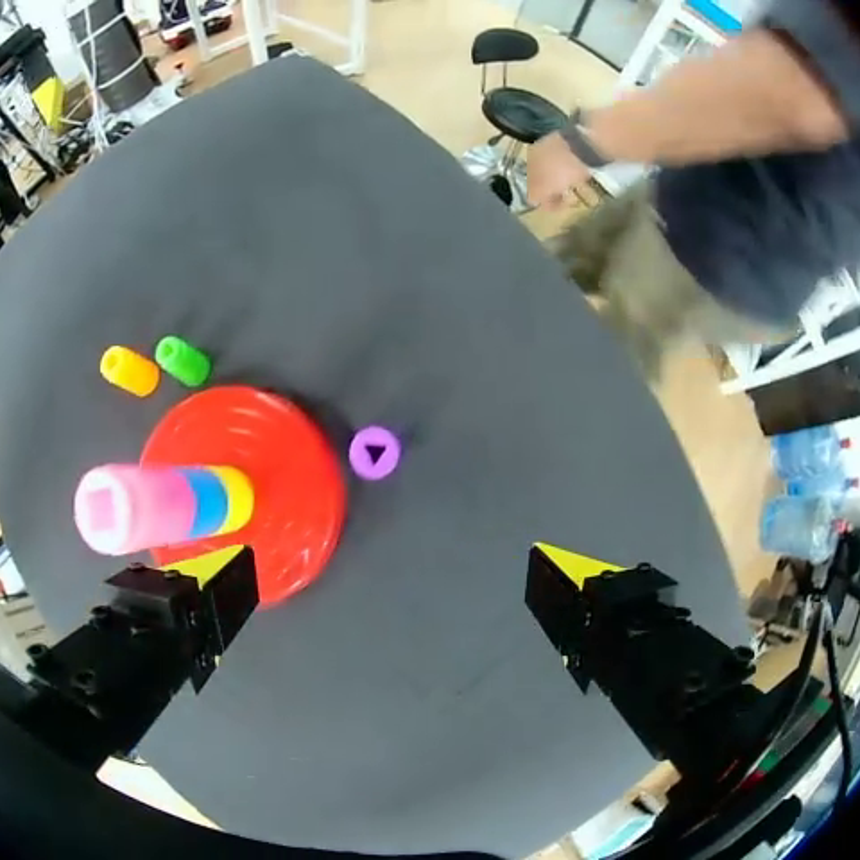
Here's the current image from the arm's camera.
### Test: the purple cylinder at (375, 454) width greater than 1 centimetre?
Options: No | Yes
Yes

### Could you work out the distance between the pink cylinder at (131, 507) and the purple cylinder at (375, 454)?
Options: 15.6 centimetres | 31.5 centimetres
15.6 centimetres

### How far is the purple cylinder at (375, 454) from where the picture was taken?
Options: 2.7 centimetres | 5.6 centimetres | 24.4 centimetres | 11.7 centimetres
24.4 centimetres

